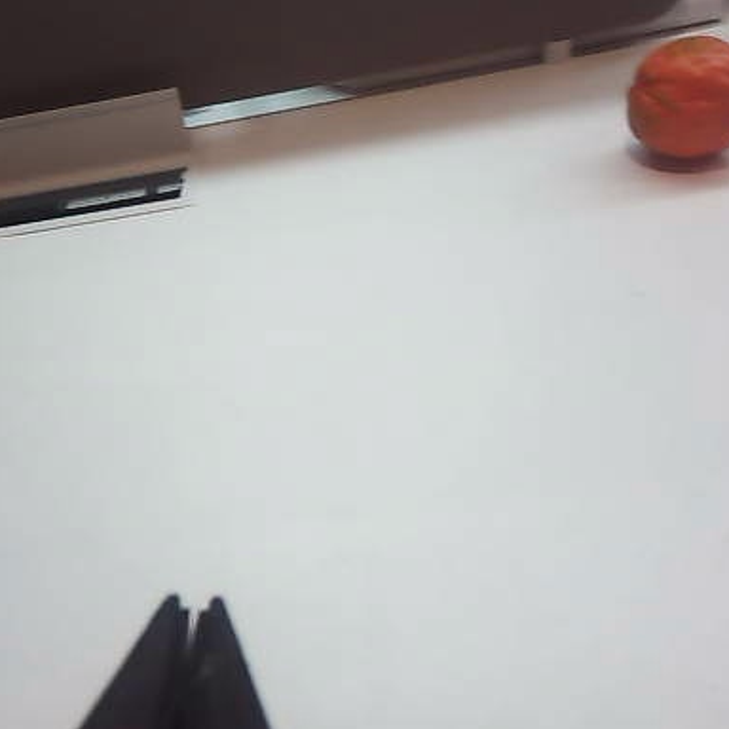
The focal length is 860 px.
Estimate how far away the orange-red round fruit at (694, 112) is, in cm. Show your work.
Real size ≈ 7.4 cm
Opposite edges: (694, 37), (694, 158)
Size in the image = 158 - 37 = 121 px
Distance from the camera = focal length * real size / size in the image = 860 * 7.4 / 121 = 52.6 cm
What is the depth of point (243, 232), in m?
0.60
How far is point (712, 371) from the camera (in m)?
0.40
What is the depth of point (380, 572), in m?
0.34
